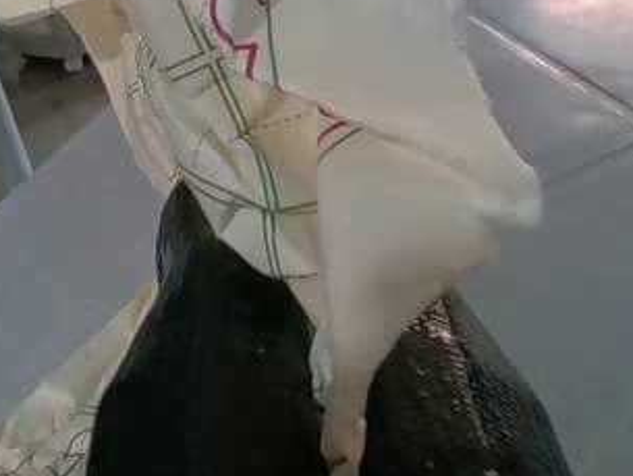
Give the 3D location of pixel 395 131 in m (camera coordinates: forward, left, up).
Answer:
(0.065, -0.006, 0.008)

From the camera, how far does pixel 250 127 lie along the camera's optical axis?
0.228 ft

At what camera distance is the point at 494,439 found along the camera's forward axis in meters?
0.064

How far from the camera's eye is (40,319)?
0.648ft

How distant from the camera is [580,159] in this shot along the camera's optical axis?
236mm

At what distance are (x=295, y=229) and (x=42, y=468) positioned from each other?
0.206ft

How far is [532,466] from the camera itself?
6.5 cm

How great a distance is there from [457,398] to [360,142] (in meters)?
0.020

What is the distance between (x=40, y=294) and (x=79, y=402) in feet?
0.298

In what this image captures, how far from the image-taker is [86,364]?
12.4cm

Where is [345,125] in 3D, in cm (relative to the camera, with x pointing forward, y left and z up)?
(6.6, -0.2, 0.9)

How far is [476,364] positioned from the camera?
0.068 m

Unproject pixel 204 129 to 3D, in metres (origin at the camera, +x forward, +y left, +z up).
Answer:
(0.072, 0.010, 0.009)

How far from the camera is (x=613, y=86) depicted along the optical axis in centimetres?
26.3

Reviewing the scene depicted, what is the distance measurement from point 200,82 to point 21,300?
5.81 inches

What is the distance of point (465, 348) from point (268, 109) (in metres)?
0.024

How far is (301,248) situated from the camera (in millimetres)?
68
